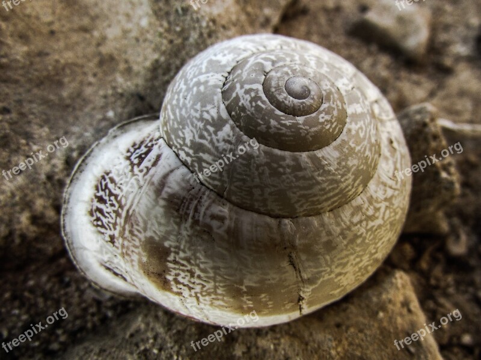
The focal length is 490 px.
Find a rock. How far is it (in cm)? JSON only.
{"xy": [432, 175], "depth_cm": 5.5}
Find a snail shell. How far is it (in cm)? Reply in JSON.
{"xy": [257, 195], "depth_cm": 3.8}
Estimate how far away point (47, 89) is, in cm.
5.1
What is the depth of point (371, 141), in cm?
4.0
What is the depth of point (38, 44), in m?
0.05
